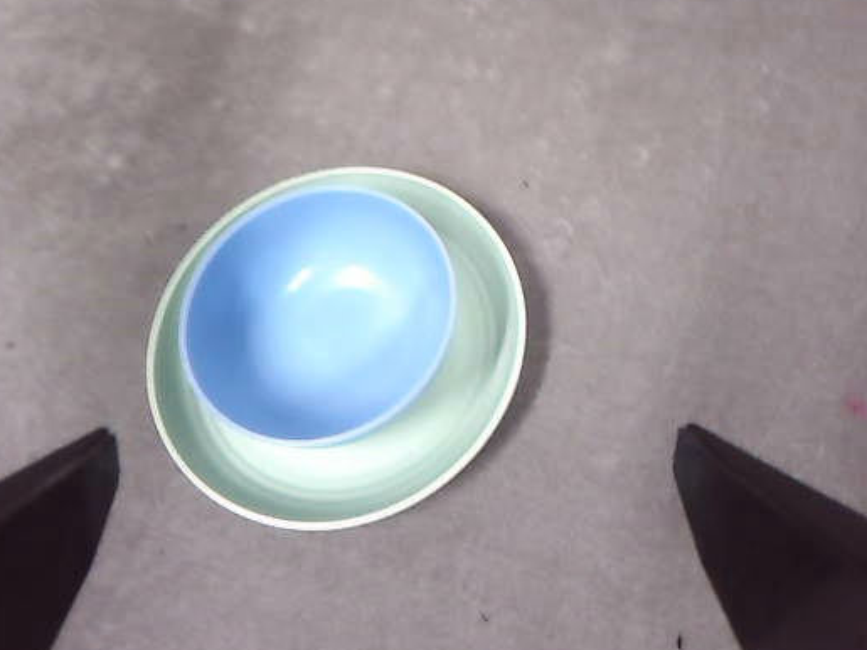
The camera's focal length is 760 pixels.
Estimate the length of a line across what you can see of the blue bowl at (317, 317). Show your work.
True size: about 12.7 cm
Edges: (318, 189), (318, 443)
Size in pixels = 443 - 189 = 254 px
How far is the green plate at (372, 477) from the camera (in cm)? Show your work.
True size: about 19.7 cm
Edges: (148, 349), (522, 349)
Size in pixels = 522 - 148 = 374 px
Depth = focal length * true size / size in pixels = 760 * 19.7 / 374 = 40.0 cm
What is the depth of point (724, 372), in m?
0.37
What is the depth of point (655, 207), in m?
0.42
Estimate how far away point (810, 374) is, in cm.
36.0
